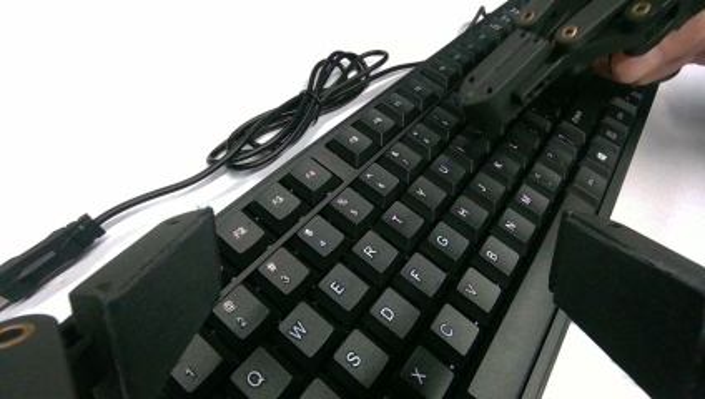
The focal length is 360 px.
In this image, which is closer: the keyboard at pixel 398,225 or the point at 456,147? the keyboard at pixel 398,225
Say whether the point at 614,130 is located less than 10 cm from the camera that shot this. no
Let me know whether the point at 617,165 is farther from the camera than 40 cm. no
Of the point at 88,228 and the point at 602,286, which lies nearer to the camera? the point at 602,286
Let me know the depth of the point at 308,177. 15.0 cm
I want to know how far the point at 143,251 is from the camera. 7.0 cm
Determine the distance from the keyboard at pixel 398,225 to the point at 143,251. 9.4 cm
